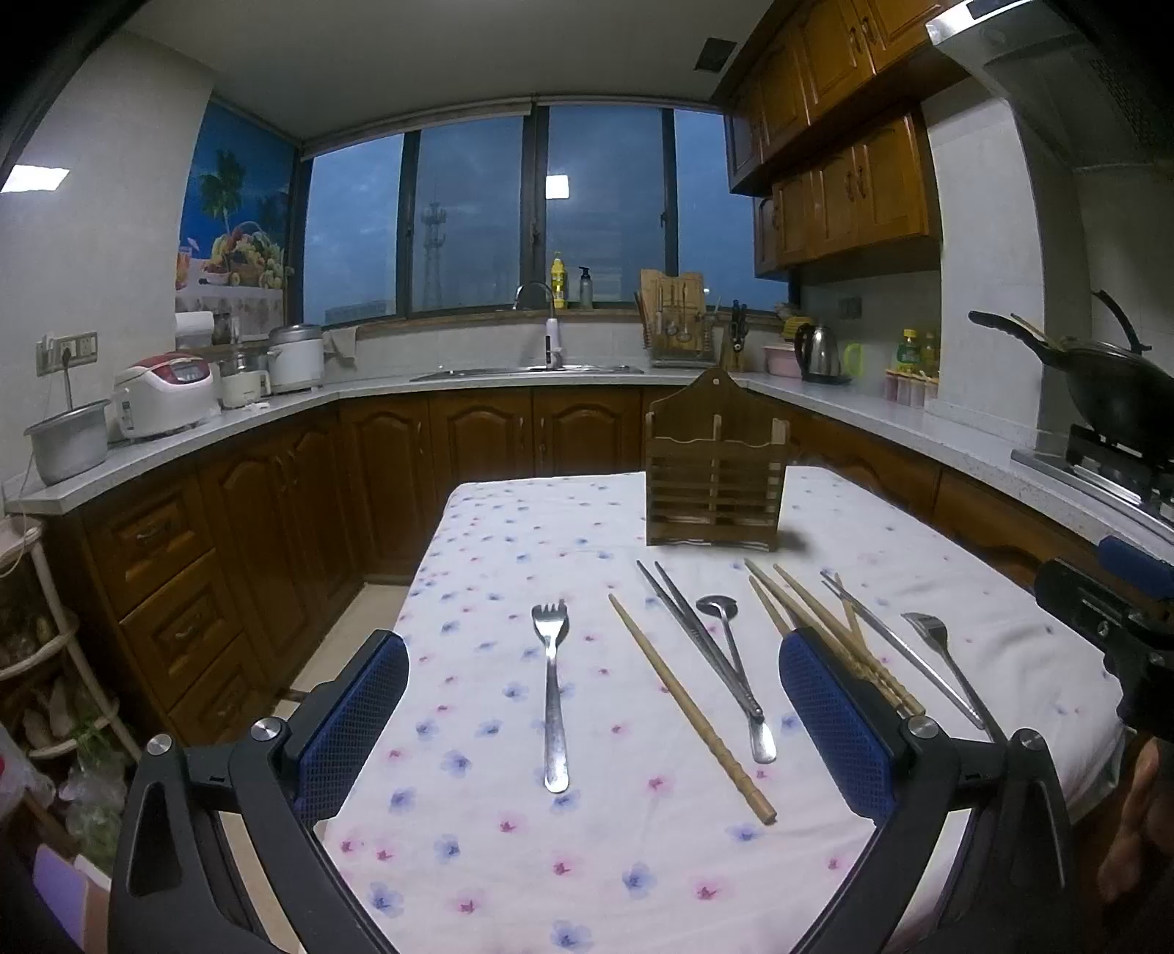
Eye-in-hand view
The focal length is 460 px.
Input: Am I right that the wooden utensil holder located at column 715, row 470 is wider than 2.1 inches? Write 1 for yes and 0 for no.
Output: 1
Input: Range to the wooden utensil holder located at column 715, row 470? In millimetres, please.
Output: 396 millimetres.
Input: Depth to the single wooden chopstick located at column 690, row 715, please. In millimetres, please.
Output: 226 millimetres.
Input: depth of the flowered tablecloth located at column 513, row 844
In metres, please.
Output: 0.153 metres.
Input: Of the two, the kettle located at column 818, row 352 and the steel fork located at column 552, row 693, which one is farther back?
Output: The kettle.
